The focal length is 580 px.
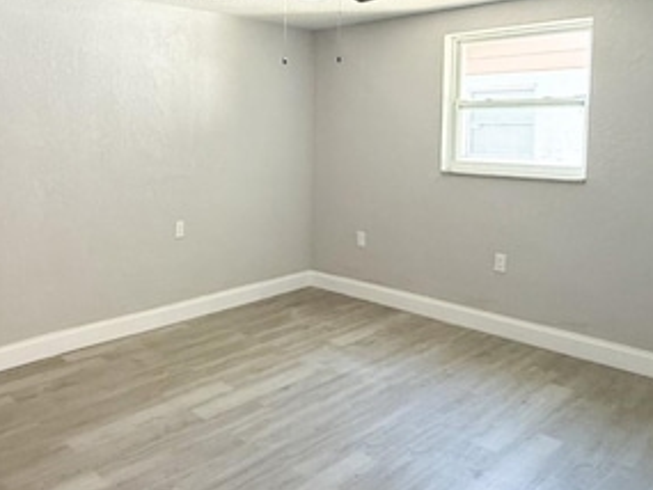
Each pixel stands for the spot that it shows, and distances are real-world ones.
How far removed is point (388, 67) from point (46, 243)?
2918 millimetres

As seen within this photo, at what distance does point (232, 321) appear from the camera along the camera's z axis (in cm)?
440

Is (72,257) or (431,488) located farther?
(72,257)

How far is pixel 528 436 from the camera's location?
10.2 ft

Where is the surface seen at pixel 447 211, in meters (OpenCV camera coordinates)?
(0.85, -0.29, 4.57)

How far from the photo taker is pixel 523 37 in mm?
4165

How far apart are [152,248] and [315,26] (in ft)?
7.68

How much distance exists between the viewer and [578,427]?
324 centimetres

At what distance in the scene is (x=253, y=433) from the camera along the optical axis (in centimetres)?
287

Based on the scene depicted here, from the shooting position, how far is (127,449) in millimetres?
2635

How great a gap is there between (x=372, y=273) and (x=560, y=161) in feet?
5.55

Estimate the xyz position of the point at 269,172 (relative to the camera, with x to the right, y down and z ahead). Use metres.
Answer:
(-0.52, -0.64, 4.89)

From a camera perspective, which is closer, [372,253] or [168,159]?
[168,159]

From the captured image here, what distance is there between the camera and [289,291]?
5228 millimetres

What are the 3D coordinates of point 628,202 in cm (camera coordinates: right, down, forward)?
(175, -30, 385)

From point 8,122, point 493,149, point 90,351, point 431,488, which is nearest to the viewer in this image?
point 431,488

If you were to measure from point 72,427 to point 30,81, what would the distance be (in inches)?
77.2

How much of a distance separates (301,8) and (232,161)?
129cm

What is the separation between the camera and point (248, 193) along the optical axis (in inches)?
186

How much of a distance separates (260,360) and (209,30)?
94.5 inches

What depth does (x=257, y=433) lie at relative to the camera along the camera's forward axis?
9.43ft

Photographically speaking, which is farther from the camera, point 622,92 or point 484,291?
point 484,291

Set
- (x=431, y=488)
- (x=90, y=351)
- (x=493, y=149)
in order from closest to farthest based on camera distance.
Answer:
(x=431, y=488) → (x=90, y=351) → (x=493, y=149)
